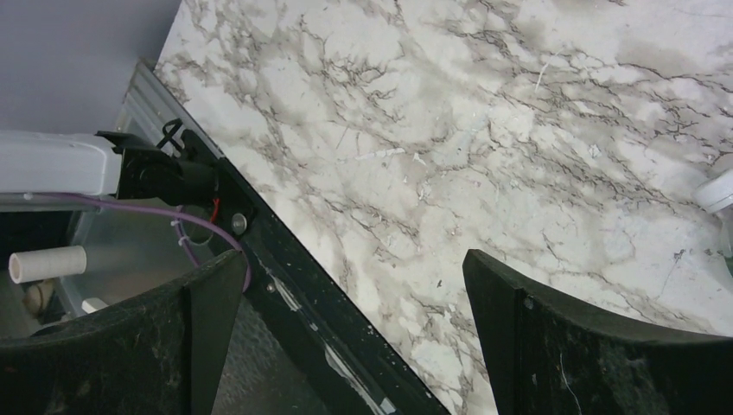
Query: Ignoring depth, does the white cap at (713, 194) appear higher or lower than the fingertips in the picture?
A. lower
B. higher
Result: B
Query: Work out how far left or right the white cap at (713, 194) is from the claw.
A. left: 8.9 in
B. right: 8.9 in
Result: B
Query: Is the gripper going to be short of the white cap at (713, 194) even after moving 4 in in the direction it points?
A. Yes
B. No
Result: B
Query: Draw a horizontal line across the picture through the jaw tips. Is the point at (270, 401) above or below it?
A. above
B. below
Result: B
